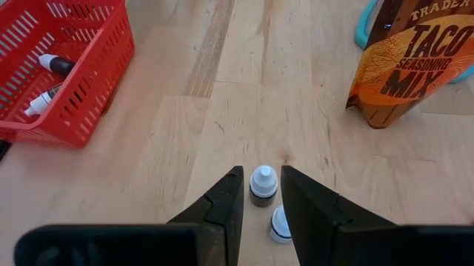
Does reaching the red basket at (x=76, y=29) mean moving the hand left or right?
left
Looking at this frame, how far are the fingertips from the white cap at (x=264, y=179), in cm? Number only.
3.3
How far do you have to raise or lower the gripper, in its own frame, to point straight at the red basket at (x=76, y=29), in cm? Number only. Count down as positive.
-7.2
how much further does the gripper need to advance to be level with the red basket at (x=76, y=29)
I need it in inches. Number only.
7.2
